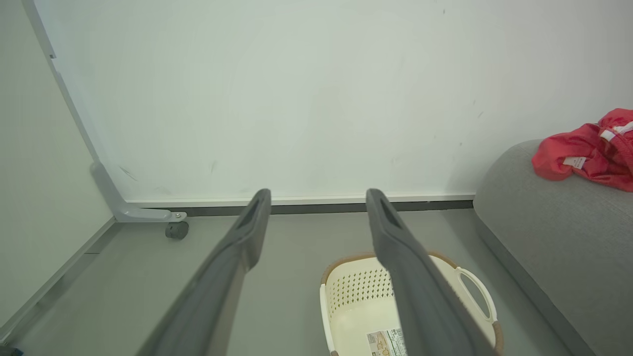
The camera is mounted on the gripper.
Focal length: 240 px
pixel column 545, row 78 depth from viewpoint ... 0.631 m
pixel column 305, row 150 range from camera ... 0.708 m
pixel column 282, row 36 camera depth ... 0.551 m
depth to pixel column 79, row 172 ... 0.576 m
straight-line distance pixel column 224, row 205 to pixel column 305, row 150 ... 0.324 m
